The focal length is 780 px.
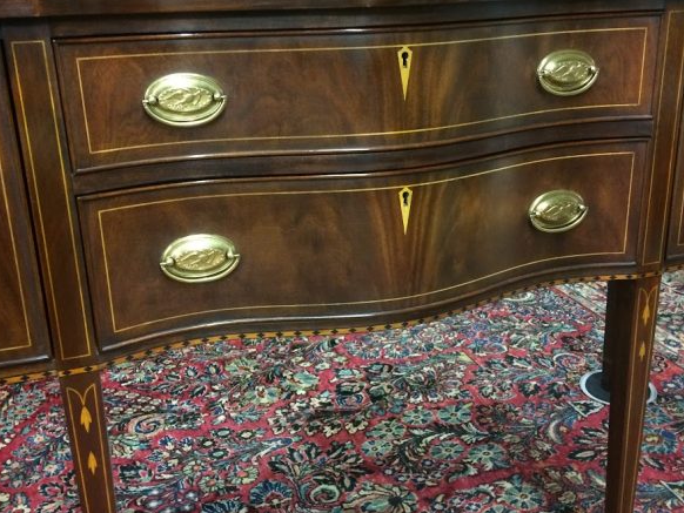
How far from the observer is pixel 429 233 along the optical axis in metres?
0.89

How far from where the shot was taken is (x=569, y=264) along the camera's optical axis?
1.03m

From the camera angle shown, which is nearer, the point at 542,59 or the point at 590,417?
the point at 542,59

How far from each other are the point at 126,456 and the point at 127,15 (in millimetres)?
1088

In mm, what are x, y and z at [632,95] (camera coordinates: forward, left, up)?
(960, -360, 199)

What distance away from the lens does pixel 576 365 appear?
1893 mm

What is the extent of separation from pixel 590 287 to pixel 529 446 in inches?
35.8

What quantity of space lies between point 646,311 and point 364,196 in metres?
0.49

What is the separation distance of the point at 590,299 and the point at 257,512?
126 centimetres

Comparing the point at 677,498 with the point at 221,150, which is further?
the point at 677,498

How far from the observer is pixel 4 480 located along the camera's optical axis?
1526mm

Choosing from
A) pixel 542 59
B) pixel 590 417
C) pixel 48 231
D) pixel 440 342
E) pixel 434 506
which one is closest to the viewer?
pixel 48 231

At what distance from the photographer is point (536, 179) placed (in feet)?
3.15

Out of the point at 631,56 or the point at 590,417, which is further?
the point at 590,417

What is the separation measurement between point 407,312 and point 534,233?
8.0 inches

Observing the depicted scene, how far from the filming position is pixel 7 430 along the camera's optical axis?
170 cm

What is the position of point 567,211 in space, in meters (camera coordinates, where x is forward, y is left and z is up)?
(0.98, -0.28, 0.06)

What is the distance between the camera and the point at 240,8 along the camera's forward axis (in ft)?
2.45

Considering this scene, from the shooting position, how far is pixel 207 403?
178cm

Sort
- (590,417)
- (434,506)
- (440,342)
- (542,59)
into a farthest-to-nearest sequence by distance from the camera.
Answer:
(440,342) > (590,417) > (434,506) > (542,59)

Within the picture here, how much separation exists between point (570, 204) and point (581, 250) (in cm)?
7

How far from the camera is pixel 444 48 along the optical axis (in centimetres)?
83

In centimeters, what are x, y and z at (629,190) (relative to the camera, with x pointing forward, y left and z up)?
(100, -37, 8)
